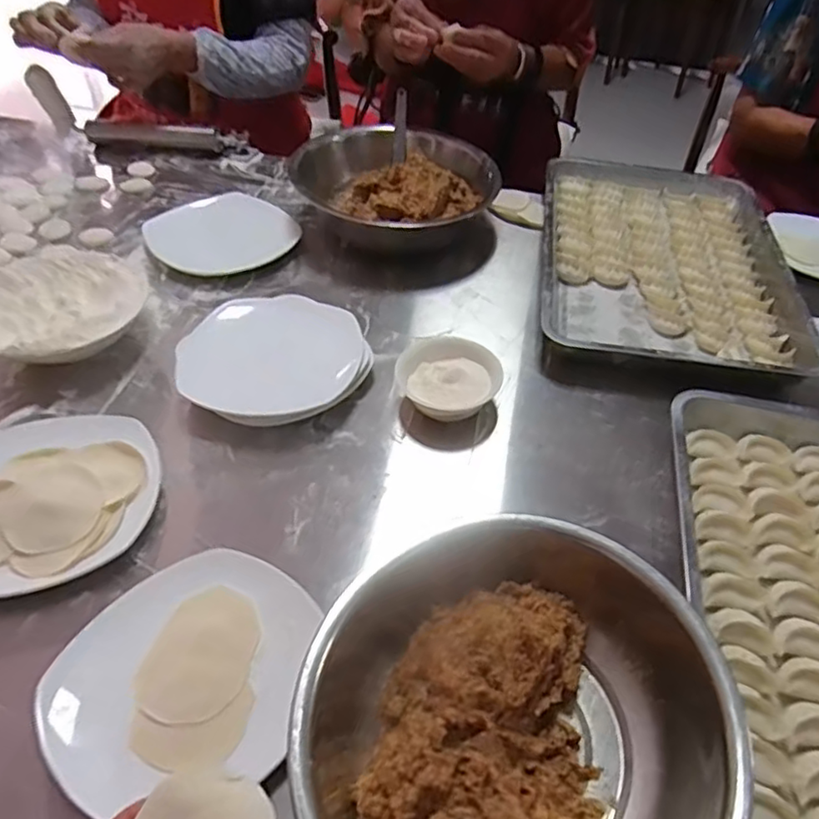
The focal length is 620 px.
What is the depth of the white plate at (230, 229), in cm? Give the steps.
Opposite edges: (149, 254), (293, 218)
True size ≈ 19.8 cm
Apparent size = √((293 - 149)² + (254 - 218)²) = 148 px
Distance = focal length · true size / apparent size = 620 · 19.8 / 148 = 82.9 cm
